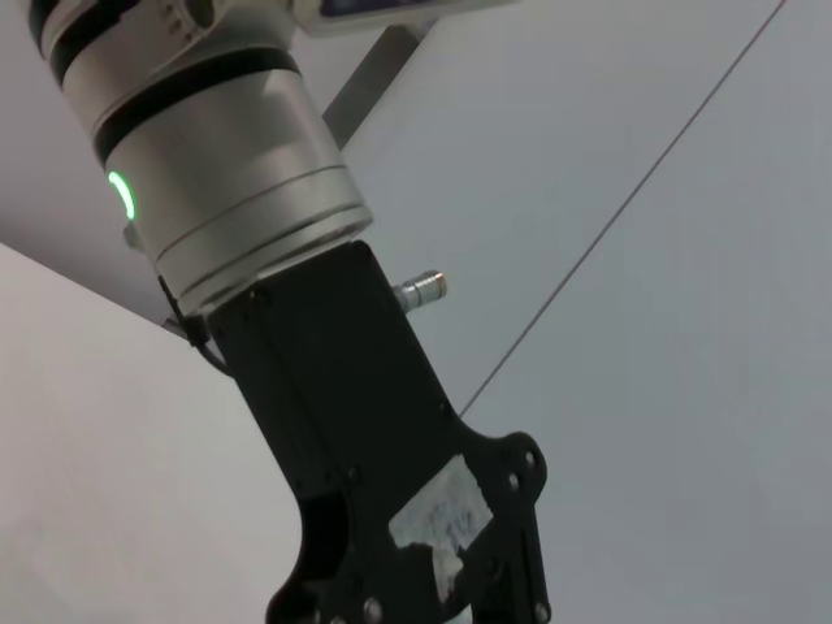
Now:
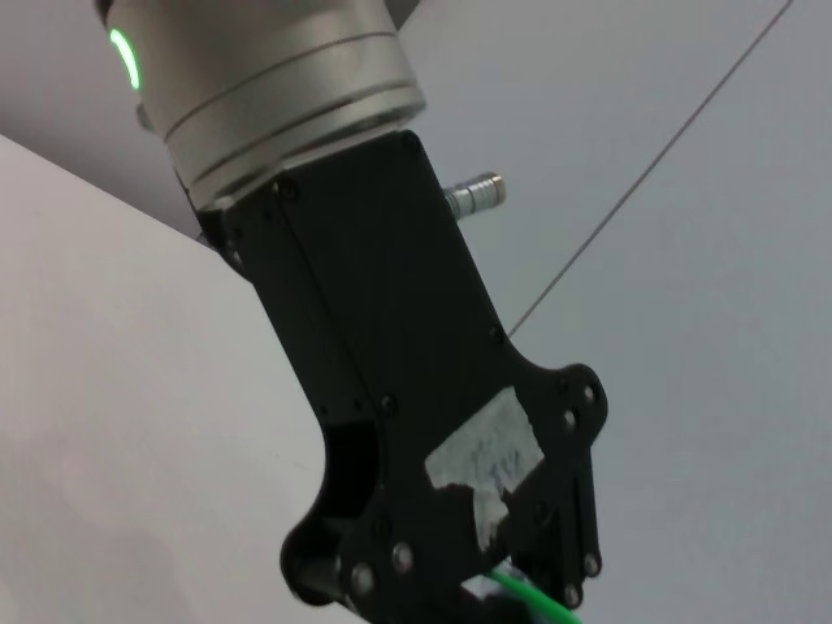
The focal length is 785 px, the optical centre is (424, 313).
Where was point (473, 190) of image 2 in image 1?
[419, 286]
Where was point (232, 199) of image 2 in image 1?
[214, 305]
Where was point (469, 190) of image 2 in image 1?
[416, 286]
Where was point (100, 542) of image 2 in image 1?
out of view
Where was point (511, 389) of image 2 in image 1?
[460, 456]
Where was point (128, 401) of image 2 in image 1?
[103, 486]
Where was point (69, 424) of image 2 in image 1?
[48, 512]
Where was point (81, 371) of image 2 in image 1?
[57, 459]
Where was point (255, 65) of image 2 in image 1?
[233, 198]
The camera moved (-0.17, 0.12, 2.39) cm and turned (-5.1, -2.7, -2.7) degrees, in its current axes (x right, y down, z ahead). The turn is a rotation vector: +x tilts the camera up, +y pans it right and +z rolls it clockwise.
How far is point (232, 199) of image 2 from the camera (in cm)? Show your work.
Match in image 1: (214, 305)
Lens distortion: small
Corrected for the turn = (214, 305) rotated by (5.1, 2.7, 2.7) degrees = (254, 226)
Parallax in y = 226 - 199 = 27 px
Pixels from centre = 226 - 313 = -87 px
Depth = (focal length × move down - pixels from centre × move ahead) / parallax = (785 × 0.12 - (-87) × 2.39) / 27 = (94.2 - (-207.93)) / 27 = 302.13 / 27 = 11.2 cm
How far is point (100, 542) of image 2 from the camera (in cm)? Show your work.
Match in image 1: out of view, so can't triangulate
Estimated depth ≈ 25.6 cm
